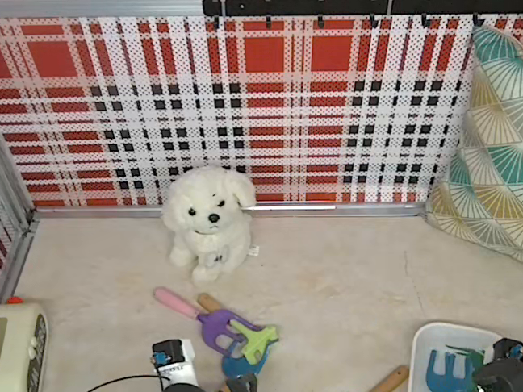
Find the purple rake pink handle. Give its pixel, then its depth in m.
(219, 332), 1.028 m
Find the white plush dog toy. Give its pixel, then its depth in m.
(206, 210), 0.990 m
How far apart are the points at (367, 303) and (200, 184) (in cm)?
37.9
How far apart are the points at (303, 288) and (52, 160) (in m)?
0.575
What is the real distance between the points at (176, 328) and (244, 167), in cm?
37.8
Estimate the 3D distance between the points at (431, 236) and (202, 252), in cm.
47.1
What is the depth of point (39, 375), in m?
0.971
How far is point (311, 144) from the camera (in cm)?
118.2
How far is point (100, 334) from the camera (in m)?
1.051
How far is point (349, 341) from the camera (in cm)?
104.7
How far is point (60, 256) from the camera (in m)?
1.168
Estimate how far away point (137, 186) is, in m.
1.262
